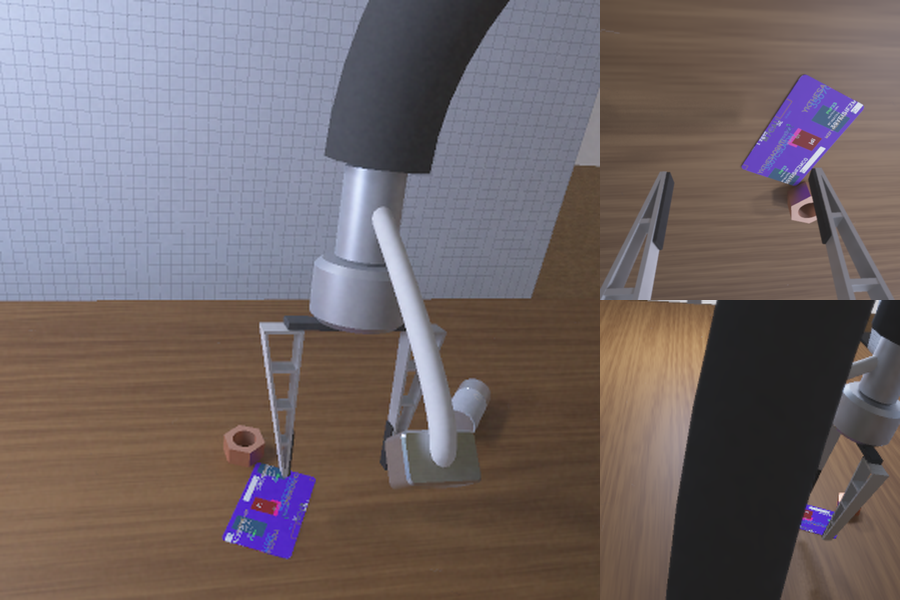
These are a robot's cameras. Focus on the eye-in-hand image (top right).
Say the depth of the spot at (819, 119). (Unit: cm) It's roughly 17.8 centimeters from the lens.
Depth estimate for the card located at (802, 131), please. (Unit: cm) Maybe 18.4 centimeters.
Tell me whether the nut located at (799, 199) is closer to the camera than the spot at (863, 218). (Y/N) Y.
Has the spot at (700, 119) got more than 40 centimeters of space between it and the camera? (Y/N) N.
